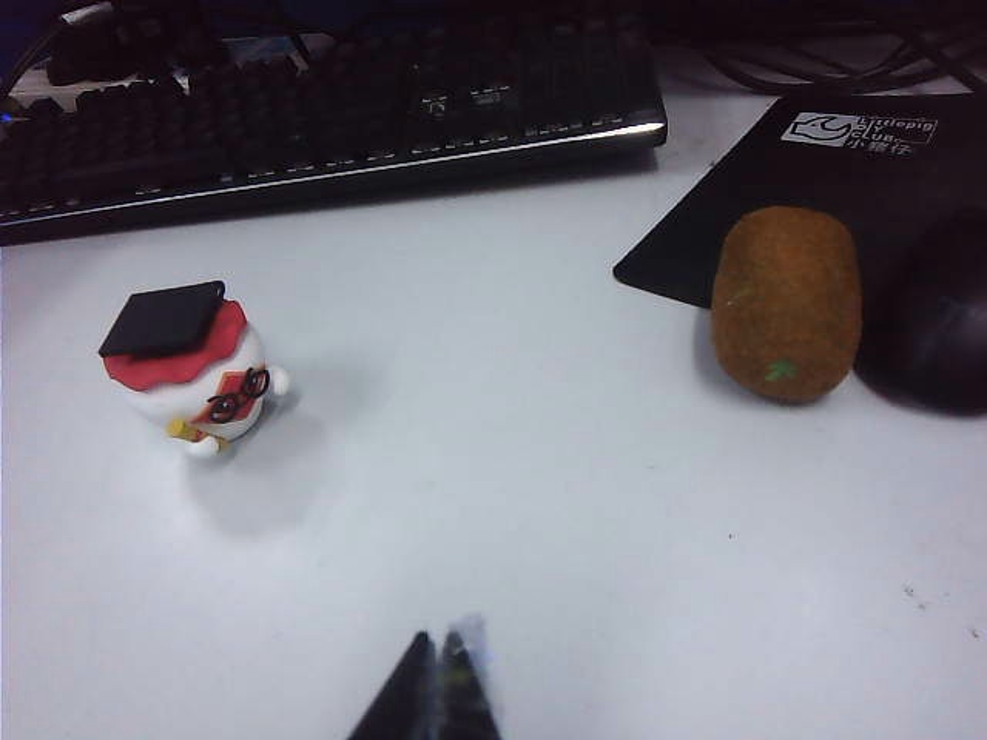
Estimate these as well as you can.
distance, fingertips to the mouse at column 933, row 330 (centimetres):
22.7
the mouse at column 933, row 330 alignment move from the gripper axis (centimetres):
right: 15.7, down: 3.7
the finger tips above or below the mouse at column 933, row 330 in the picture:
below
